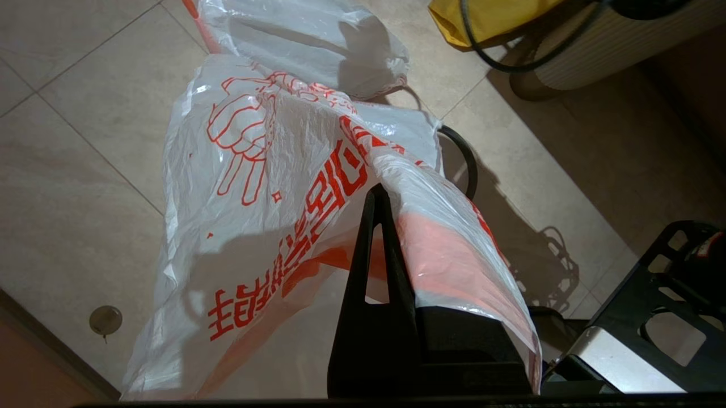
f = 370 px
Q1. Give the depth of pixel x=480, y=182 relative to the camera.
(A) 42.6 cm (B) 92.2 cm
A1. (B) 92.2 cm

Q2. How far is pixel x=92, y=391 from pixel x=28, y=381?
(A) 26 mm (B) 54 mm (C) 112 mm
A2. (C) 112 mm

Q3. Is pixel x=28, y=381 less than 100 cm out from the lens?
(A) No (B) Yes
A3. (B) Yes

